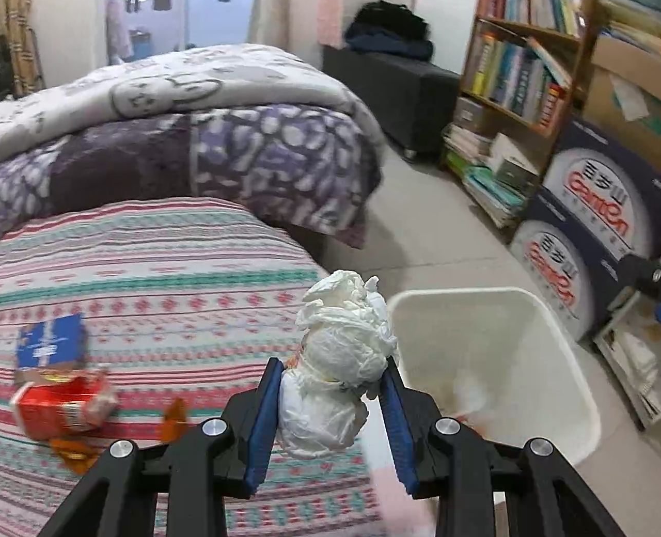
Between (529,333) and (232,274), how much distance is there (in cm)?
36.6

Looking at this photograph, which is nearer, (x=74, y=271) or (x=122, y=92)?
(x=74, y=271)

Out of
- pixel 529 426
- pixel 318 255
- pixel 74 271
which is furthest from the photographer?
pixel 318 255

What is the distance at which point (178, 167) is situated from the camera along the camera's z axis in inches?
16.50

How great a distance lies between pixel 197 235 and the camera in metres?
0.357

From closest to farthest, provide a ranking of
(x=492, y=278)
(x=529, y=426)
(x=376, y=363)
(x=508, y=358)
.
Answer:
(x=376, y=363) → (x=529, y=426) → (x=508, y=358) → (x=492, y=278)

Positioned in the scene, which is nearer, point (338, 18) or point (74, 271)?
point (74, 271)

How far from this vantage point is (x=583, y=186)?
57.3cm

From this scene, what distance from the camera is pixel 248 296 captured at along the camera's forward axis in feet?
0.975

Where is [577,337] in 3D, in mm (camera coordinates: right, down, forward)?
(633, 165, 618)

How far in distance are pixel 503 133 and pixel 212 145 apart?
38.30 inches

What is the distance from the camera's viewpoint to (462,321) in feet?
1.184

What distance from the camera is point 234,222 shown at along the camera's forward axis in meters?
0.387

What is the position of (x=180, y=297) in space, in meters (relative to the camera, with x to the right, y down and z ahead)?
(-0.146, 0.026, 0.284)

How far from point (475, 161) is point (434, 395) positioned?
83.0cm

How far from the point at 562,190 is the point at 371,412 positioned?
2.530ft

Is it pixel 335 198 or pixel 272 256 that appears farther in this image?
pixel 335 198

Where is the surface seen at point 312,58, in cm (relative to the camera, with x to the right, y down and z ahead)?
(-13.2, -157.7, 200.5)

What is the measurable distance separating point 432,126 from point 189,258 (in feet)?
3.559

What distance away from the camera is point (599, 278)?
1.804 feet

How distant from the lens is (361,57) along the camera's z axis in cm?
136.6

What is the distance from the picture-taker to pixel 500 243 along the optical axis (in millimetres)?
886

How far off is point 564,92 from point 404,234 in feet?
2.036
